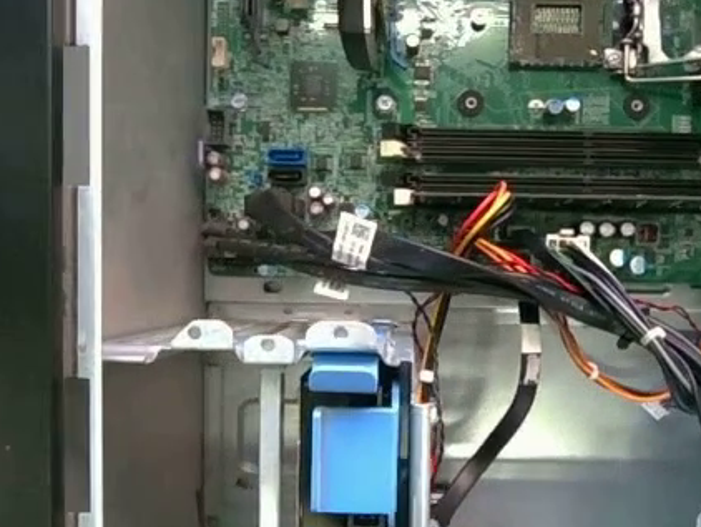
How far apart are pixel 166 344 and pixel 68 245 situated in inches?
1.44

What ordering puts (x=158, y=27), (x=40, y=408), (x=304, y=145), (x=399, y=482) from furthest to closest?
1. (x=304, y=145)
2. (x=158, y=27)
3. (x=399, y=482)
4. (x=40, y=408)

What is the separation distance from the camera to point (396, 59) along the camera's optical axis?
0.950 ft

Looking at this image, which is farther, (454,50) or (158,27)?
(454,50)

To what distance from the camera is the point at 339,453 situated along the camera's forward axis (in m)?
0.162

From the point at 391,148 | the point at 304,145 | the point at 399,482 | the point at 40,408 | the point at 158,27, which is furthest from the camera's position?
the point at 304,145

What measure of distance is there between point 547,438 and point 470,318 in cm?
7.0

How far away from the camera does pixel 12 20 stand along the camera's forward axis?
0.500 feet

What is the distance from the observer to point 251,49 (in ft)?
1.008

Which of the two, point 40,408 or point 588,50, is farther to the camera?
point 588,50

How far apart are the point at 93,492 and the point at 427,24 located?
0.239 m

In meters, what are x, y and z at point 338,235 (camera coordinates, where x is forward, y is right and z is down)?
(0.231, -0.004, -0.010)

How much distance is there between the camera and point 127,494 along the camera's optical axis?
0.741 feet

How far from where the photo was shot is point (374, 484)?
16.1 cm

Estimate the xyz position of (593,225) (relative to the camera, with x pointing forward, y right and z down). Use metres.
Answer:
(0.290, 0.109, -0.017)

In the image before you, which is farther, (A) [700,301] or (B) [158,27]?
(A) [700,301]

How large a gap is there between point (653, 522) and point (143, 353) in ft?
0.868

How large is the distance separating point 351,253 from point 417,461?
0.279ft

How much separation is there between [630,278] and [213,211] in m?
0.191

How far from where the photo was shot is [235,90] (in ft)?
1.015

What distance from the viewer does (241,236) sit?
267mm

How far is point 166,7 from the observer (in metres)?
0.265

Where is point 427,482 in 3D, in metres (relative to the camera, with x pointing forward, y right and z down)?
(0.171, 0.021, 0.058)
